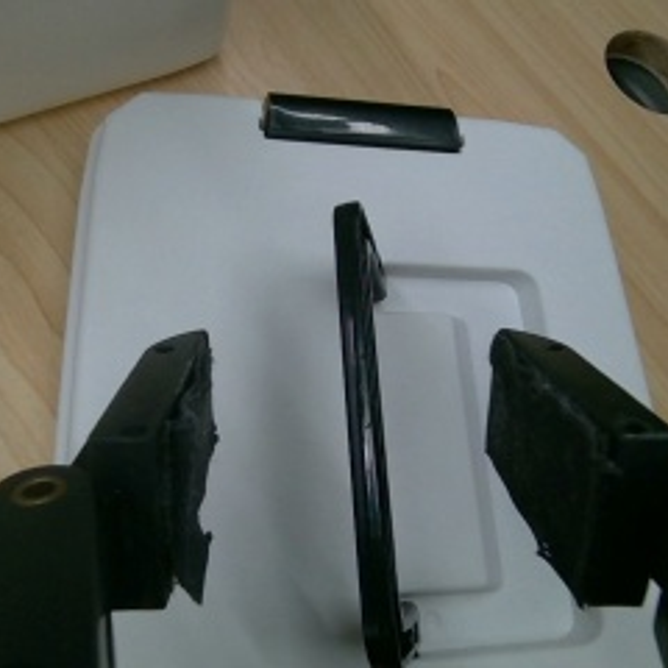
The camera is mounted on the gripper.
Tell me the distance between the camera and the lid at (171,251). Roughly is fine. 178 millimetres or so.
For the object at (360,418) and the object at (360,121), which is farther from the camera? That's the object at (360,121).
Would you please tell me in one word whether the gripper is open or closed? Open
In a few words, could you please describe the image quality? Dim, slightly soft and grainy
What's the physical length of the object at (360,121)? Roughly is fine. About 68 millimetres.
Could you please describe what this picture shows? A gripper's two dark jaws are positioned on either side of a raised black handle on a pale, lid-like panel, which rests on a wood-grain surface.
